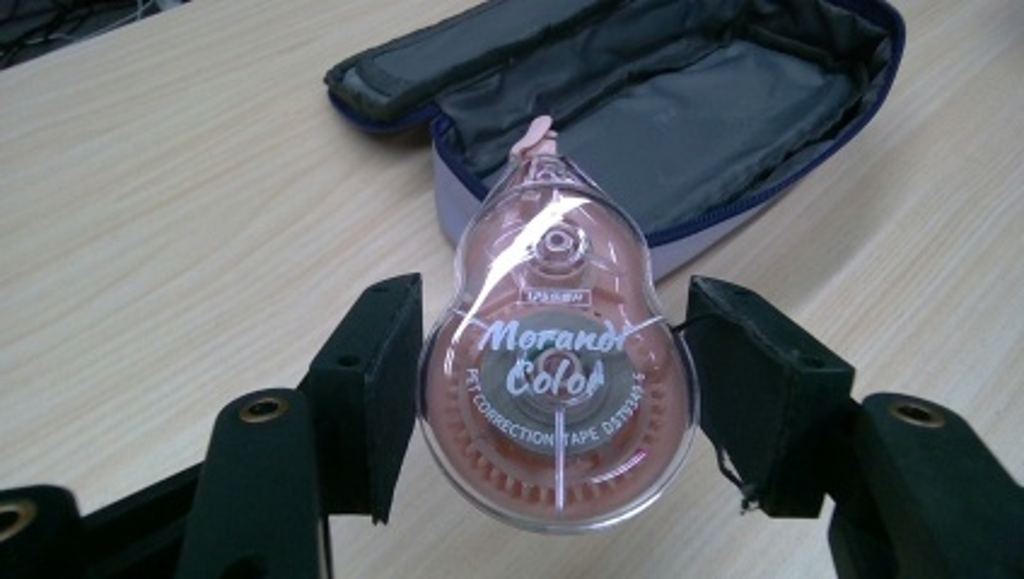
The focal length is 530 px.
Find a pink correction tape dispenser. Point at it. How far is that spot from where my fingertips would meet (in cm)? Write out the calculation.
Where the fingertips would meet: pixel (557, 324), depth ≈ 11.4 cm
Pink correction tape dispenser: pixel (556, 363), depth ≈ 7.9 cm
Forward = object depth − fingertip depth = 7.9 − 11.4 = -3.5 cm
Right of the fingertips ≈ -0.3 cm
Down from the fingertips ≈ 0.3 cm
Total distance = √(forward² + right² + down²) = √((-3.5)² + (-0.3)² + 0.3²) = 3.5 cm
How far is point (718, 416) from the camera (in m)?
0.091
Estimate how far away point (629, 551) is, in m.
0.159
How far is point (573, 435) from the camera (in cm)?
7.6
